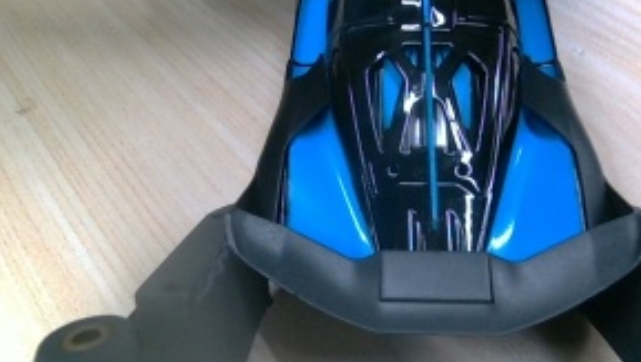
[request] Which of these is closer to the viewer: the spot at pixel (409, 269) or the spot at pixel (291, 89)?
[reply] spot at pixel (409, 269)
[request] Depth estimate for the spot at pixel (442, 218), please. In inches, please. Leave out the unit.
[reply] 2.9
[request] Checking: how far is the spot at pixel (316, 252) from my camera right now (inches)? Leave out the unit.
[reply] 2.7
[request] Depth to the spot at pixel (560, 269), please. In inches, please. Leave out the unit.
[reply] 2.5
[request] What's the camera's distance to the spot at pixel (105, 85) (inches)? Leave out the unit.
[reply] 6.1
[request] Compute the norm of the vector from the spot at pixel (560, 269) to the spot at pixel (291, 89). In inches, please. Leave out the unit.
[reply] 2.2
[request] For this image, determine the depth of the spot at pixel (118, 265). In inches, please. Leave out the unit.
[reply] 4.7
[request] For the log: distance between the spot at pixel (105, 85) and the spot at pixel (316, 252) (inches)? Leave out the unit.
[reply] 4.4
